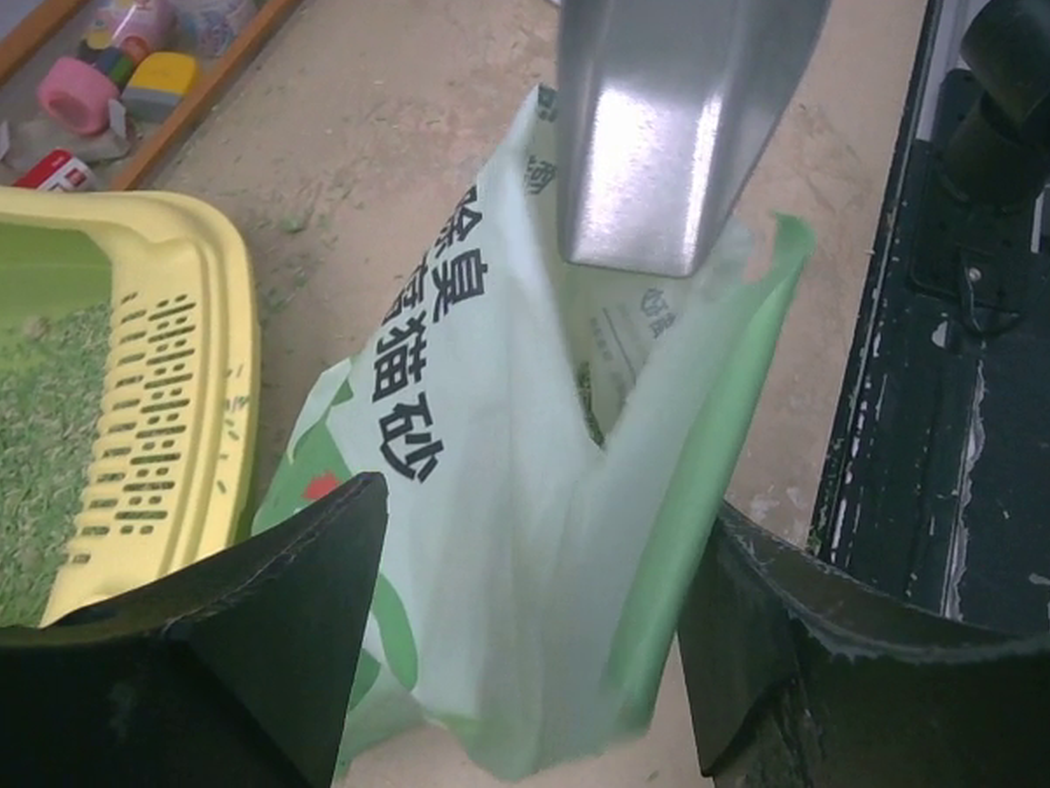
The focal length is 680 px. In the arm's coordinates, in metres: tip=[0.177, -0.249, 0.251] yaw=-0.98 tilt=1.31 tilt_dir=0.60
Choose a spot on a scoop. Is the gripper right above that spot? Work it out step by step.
Scoop: pixel (685, 44)
Going straight down, the gripper lands at: (565, 626)
Error right in the picture: about 0.051 m
Error up in the picture: about 0.151 m
Picture right, in the arm's axes = (cos(yaw), sin(yaw)) = (cos(-0.98), sin(-0.98)) = (0.557, -0.830)
Picture up, in the arm's axes = (-sin(yaw), cos(yaw)) = (0.830, 0.557)
Move = error right * picture right + error up * picture up = 0.051 * (0.557, -0.830) + 0.151 * (0.830, 0.557) = (0.154, 0.042) m
Target = tip + move = (0.177, -0.249) + (0.154, 0.042) = (0.331, -0.207) m
Length of the move = sqrt(0.154^2 + 0.042^2) = 0.160 m
Lined up (within 0.02 m)? 0.160 >= 0.02, so no
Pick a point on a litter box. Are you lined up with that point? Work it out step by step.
Litter box: pixel (158, 255)
Going straight down, the gripper lands at: (565, 626)
Error right in the picture: about -0.201 m
Error up in the picture: about 0.166 m
Picture right, in the arm's axes = (cos(yaw), sin(yaw)) = (cos(-0.98), sin(-0.98)) = (0.557, -0.830)
Picture up, in the arm's axes = (-sin(yaw), cos(yaw)) = (0.830, 0.557)
Move = error right * picture right + error up * picture up = -0.201 * (0.557, -0.830) + 0.166 * (0.830, 0.557) = (0.026, 0.259) m
Target = tip + move = (0.177, -0.249) + (0.026, 0.259) = (0.203, 0.010) m
Length of the move = sqrt(0.026^2 + 0.259^2) = 0.260 m
Lined up (within 0.02 m)? 0.260 >= 0.02, so no
